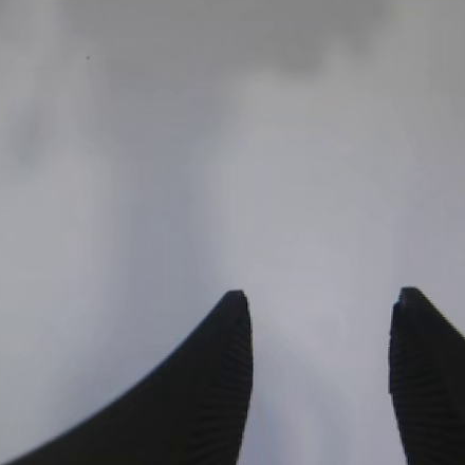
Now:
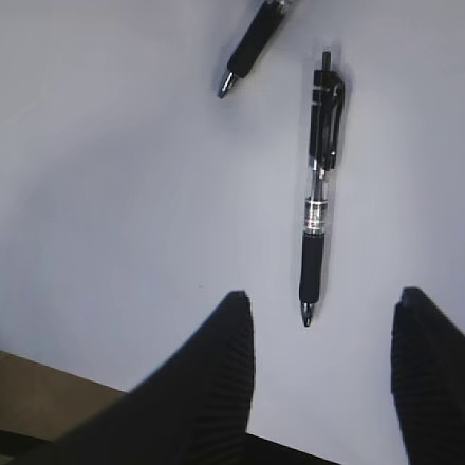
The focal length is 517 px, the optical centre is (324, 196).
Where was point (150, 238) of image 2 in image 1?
out of view
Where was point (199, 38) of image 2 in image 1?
out of view
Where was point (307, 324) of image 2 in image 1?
out of view
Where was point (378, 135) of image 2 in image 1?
out of view
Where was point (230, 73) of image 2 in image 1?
out of view
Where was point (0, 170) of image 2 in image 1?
out of view
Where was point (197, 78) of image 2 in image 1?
out of view
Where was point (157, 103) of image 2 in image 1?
out of view
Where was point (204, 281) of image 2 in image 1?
out of view
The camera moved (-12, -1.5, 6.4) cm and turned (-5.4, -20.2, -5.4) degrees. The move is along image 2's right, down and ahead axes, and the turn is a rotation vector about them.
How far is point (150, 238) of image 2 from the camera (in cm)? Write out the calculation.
Match in image 1: out of view, so can't triangulate
Depth ≈ 31.3 cm
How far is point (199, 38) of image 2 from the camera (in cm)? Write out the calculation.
Match in image 1: out of view, so can't triangulate
Depth ≈ 27.5 cm
